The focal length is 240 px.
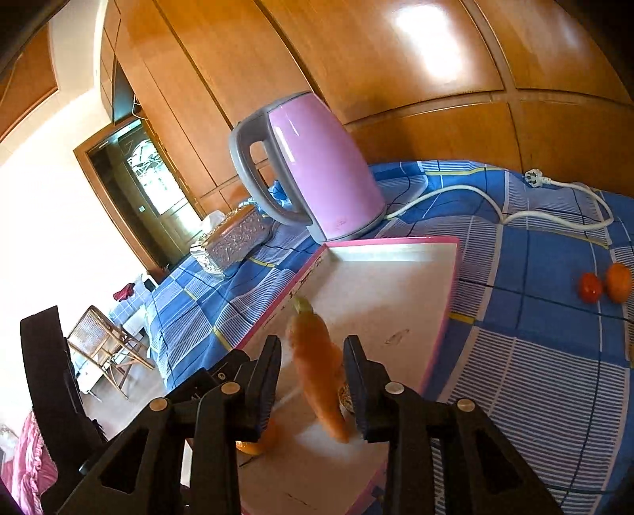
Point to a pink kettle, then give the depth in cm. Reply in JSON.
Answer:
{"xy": [317, 170], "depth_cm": 32.1}

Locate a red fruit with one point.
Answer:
[591, 287]

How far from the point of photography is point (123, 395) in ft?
4.173

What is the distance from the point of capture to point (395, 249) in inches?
10.78

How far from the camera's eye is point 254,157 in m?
0.727

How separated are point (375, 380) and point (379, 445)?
97 millimetres

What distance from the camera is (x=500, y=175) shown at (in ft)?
0.932

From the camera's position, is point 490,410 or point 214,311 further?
point 214,311

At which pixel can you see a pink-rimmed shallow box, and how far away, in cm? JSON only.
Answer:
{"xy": [452, 277], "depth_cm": 18.3}

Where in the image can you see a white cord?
(515,214)

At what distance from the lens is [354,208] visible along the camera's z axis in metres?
0.349

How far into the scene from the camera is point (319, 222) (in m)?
0.368

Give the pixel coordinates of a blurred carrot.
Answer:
[321, 372]

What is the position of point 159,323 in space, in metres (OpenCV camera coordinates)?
(-0.386, 0.119, 0.524)

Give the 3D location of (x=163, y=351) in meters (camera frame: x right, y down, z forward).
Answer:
(-0.288, 0.144, 0.393)

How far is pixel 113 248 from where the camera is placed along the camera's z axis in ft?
6.210

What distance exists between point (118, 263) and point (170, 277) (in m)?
1.879

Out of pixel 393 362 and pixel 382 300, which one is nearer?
pixel 393 362

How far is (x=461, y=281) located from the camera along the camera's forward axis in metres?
0.214

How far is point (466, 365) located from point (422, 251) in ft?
0.450

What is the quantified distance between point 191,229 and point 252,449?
14.154 feet

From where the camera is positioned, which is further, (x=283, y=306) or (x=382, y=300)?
(x=283, y=306)
